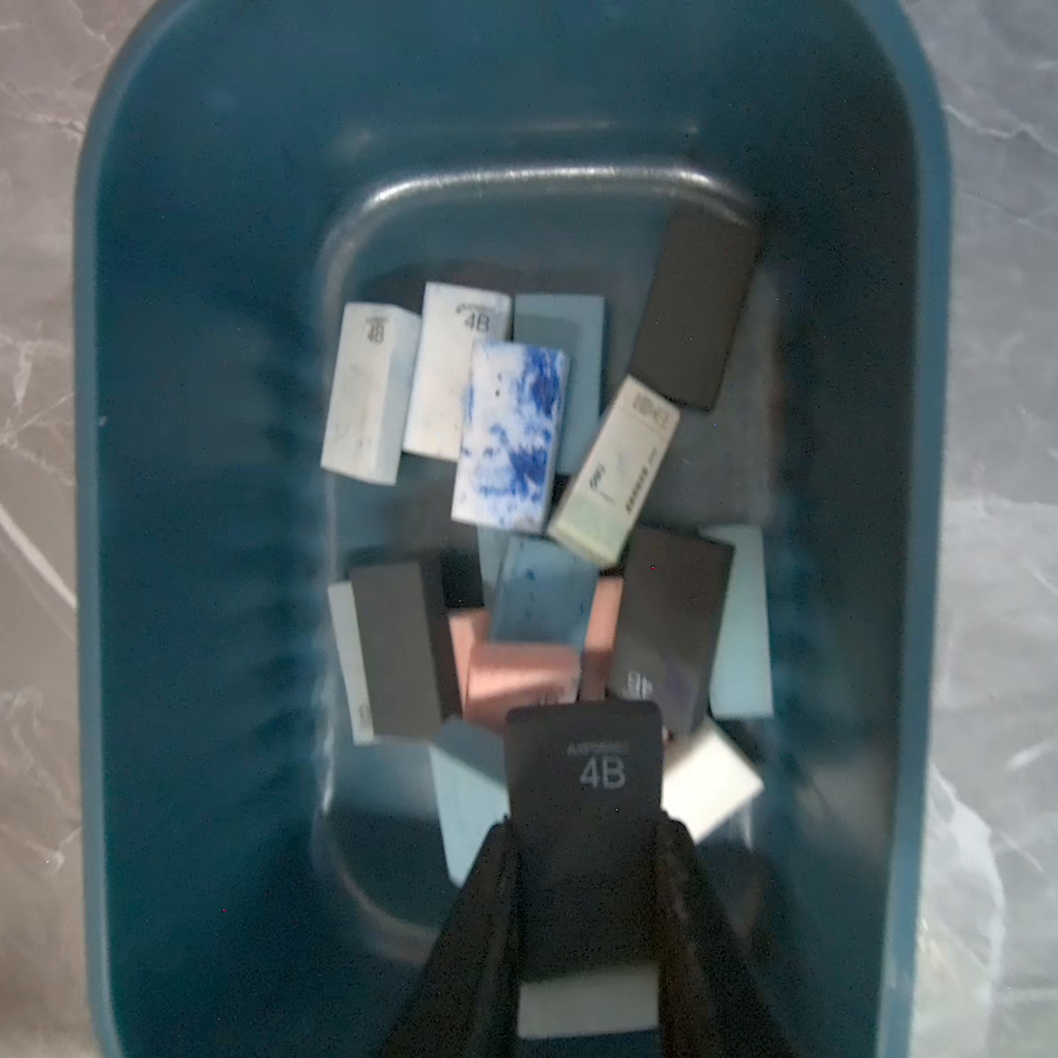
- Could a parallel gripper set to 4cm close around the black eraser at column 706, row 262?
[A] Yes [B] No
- [A]
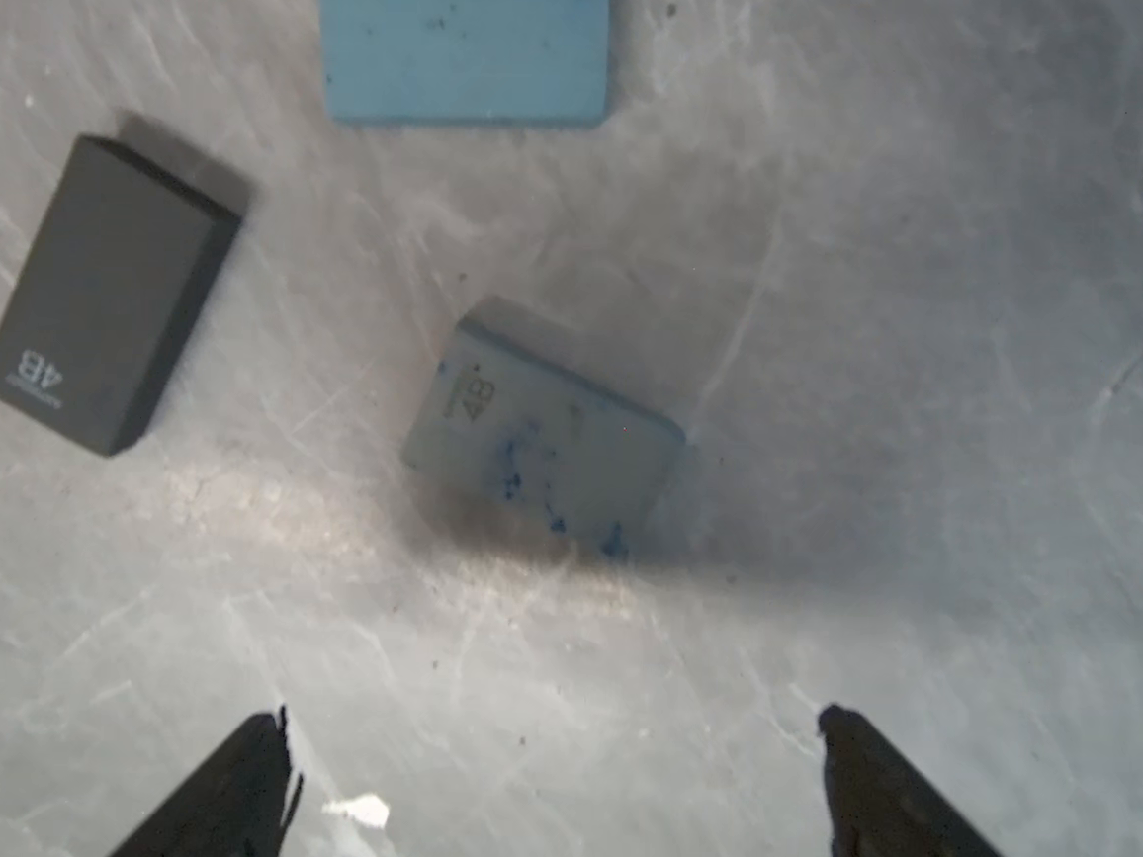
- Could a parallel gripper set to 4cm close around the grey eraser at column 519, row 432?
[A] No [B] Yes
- [B]
